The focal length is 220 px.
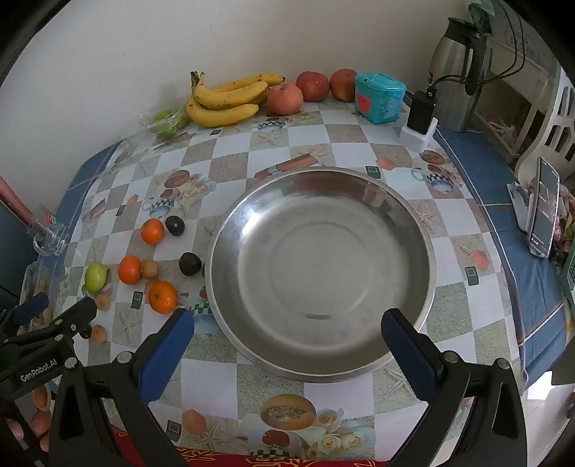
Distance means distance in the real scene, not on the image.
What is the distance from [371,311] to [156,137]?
59.9cm

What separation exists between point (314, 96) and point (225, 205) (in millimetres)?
314

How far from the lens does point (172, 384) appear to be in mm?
190

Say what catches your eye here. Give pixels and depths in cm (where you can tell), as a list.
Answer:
- empty metal bowl (237,223): 25.2 cm
- phone (544,208)

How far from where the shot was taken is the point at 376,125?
34.7cm

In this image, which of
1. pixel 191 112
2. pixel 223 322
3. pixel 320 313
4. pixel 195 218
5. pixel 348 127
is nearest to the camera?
pixel 223 322

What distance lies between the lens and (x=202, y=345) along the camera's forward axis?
0.690 feet

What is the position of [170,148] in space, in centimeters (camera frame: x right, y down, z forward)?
(-24.9, -21.1, 39.0)

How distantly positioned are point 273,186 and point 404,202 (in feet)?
0.515

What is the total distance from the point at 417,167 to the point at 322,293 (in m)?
0.252

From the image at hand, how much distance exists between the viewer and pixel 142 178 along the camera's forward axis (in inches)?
14.29

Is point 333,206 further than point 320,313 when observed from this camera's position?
Yes

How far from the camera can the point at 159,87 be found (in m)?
0.399

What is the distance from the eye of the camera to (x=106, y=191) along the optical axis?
370mm

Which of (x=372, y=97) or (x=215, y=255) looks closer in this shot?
(x=215, y=255)

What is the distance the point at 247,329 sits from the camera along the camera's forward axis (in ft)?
0.663

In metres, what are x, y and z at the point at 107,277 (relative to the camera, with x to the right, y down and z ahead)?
(-0.292, 0.049, 0.269)

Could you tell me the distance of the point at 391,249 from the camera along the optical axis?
23.1 cm
